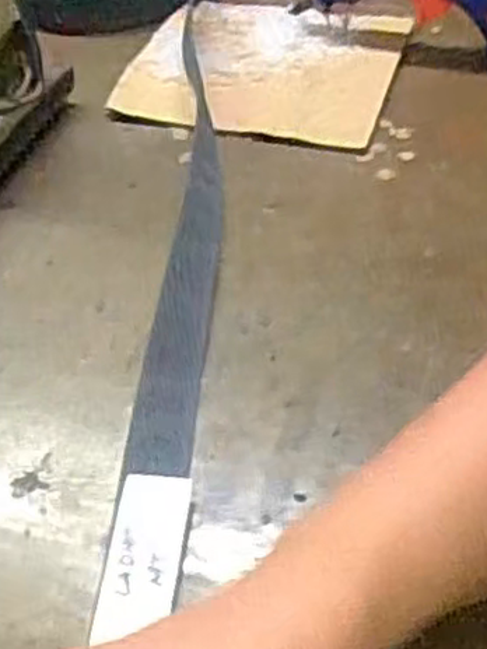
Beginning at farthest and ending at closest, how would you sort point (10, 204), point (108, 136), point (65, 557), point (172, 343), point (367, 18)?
point (367, 18) > point (108, 136) > point (10, 204) > point (172, 343) > point (65, 557)

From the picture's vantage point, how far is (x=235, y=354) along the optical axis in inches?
15.90

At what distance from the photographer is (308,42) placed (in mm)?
606

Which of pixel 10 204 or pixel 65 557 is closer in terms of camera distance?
pixel 65 557

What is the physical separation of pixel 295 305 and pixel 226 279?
35 mm

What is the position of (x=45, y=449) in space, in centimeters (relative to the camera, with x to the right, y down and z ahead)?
(-8.0, 5.0, 36.4)

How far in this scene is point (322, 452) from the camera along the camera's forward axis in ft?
1.196

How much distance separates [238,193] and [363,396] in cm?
14.5

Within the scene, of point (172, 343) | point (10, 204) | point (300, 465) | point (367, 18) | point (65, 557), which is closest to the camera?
point (65, 557)

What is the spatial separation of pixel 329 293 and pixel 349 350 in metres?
0.041

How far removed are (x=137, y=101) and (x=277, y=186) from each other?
124 millimetres

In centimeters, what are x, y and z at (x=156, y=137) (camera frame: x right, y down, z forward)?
(-5.1, -10.8, 53.9)

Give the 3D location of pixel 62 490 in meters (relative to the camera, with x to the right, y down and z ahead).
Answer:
(-0.070, 0.064, 0.349)

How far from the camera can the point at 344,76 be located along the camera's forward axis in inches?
23.10

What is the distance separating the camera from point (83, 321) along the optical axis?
1.391 ft

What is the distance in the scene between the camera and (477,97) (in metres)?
0.569

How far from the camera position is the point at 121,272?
0.446 meters

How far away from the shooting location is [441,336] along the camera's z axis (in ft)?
1.344

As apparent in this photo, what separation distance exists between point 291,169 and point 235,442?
193mm

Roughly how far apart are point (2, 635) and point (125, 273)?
0.632 ft

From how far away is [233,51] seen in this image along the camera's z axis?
0.604 metres

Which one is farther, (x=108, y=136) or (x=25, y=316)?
(x=108, y=136)

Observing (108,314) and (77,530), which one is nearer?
(77,530)
